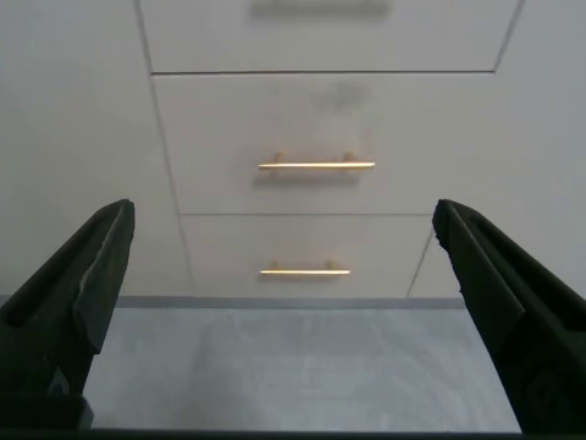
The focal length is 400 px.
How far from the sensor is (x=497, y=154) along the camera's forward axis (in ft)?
1.709

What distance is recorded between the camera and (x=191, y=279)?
0.644 metres

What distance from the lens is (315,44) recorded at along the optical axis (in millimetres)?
411

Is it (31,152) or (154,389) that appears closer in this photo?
(31,152)

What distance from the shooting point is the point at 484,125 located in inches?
19.32

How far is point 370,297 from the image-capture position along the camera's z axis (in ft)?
2.338

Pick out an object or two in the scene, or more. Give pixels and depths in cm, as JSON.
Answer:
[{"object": "drawers", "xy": [320, 139], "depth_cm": 48.6}]

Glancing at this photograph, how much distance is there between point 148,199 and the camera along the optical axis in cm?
53.0

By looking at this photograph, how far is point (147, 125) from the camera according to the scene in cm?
45.6

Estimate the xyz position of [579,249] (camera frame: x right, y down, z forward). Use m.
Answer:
(0.441, 0.047, 0.657)

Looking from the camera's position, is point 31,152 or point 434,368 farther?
point 434,368

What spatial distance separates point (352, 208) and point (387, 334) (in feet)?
1.024

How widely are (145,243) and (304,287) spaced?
0.271 m

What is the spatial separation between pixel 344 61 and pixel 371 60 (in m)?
0.028

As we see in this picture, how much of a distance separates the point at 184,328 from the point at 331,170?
42.6 centimetres

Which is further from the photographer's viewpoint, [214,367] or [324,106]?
[214,367]

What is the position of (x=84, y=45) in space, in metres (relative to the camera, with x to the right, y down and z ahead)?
(-0.215, -0.180, 0.390)

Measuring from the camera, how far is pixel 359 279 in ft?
2.197
